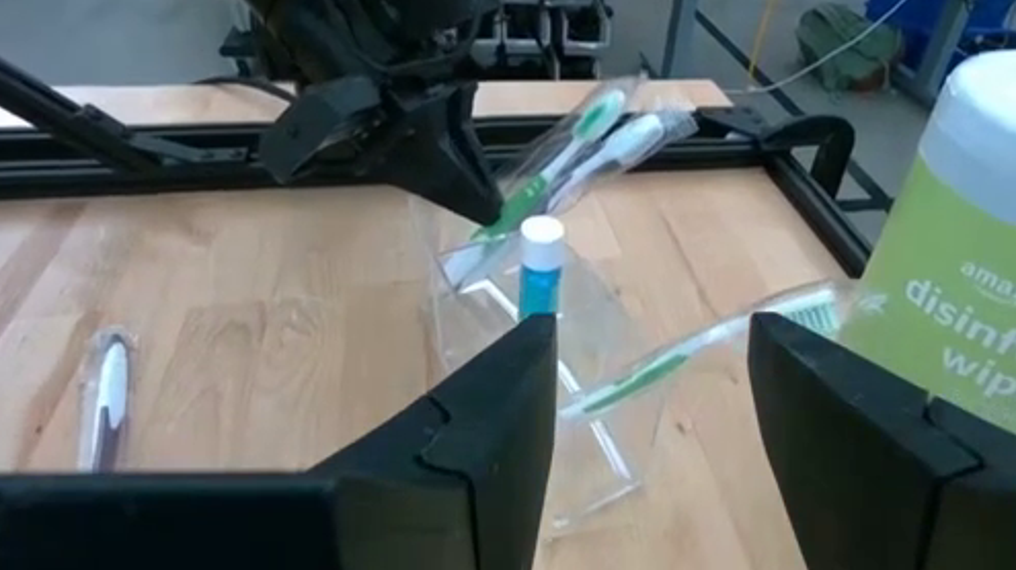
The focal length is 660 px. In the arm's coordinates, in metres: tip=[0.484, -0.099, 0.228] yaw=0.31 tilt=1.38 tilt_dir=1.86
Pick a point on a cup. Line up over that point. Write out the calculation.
Cup: at (585, 351)
Going straight down, the gripper lands: below the image
Gap right in the image ≈ 0.005 m
Gap up in the image ≈ 0.220 m
Image right, in the arm's axes = (cos(yaw), sin(yaw)) = (cos(0.31), sin(0.31)) = (0.952, 0.305)
Image up, in the arm's axes = (-sin(yaw), cos(yaw)) = (-0.305, 0.952)
Move = gap right · image right + gap up · image up = 0.005 · (0.952, 0.305) + 0.220 · (-0.305, 0.952) = (-0.062, 0.211) m
Target = tip + move = (0.484, -0.099) + (-0.062, 0.211) = (0.422, 0.112) m
Distance to move = √((-0.062)² + 0.211²) = 0.220 m
Lined up already (within 0.02 m)? 0.220 ≥ 0.02, so no
